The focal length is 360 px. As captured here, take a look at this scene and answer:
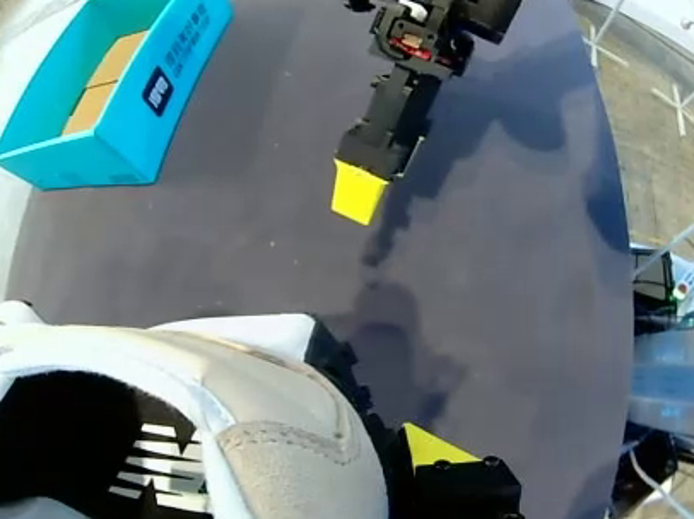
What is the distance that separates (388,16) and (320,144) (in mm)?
314

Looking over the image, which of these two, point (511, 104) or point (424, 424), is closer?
point (424, 424)

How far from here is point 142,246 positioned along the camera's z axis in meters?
0.421

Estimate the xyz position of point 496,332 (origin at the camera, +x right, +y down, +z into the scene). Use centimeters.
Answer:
(16.2, 7.8, 36.3)

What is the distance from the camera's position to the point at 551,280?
0.372m

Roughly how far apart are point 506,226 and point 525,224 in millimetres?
26

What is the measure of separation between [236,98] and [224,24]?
0.198 metres

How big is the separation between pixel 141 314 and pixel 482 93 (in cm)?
54.0

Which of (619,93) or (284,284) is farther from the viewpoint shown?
(619,93)

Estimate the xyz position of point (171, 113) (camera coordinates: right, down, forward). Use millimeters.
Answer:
(-253, -212, 446)

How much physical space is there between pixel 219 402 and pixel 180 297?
37.8cm

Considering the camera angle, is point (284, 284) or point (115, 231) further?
point (115, 231)

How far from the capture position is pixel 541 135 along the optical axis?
42.2 cm

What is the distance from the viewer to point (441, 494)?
69 mm

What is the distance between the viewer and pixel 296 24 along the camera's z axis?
506 mm

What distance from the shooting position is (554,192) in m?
0.400

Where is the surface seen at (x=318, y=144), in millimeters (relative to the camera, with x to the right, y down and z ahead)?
(-36, -145, 437)

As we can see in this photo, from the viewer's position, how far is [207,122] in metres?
0.463

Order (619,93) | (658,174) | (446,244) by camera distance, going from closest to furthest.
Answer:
(446,244), (658,174), (619,93)

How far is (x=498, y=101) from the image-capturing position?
44.0cm

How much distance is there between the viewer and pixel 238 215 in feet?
1.377

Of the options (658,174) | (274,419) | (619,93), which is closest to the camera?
(274,419)

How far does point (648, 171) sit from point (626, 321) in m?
1.398
